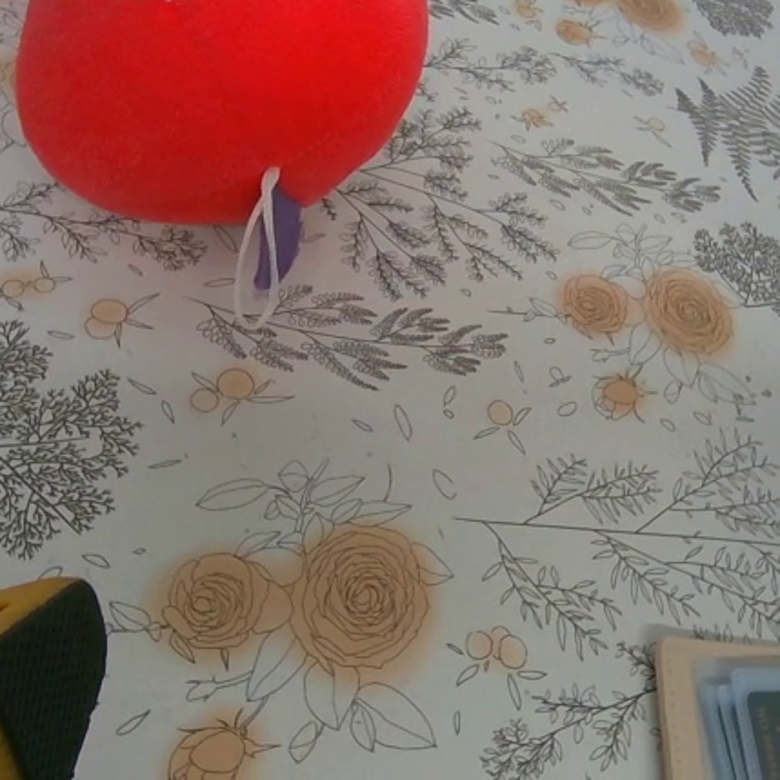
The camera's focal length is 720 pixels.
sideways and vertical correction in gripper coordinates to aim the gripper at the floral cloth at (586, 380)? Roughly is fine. 5 centimeters to the right, then 5 centimeters down.
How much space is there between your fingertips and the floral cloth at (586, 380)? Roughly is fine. 18 centimeters.
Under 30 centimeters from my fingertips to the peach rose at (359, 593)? Yes.
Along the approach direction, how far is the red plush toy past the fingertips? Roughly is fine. 12 centimeters.
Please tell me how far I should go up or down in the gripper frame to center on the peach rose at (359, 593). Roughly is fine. 9 centimeters down.
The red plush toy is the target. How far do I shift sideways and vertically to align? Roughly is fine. 6 centimeters to the left, then 6 centimeters up.
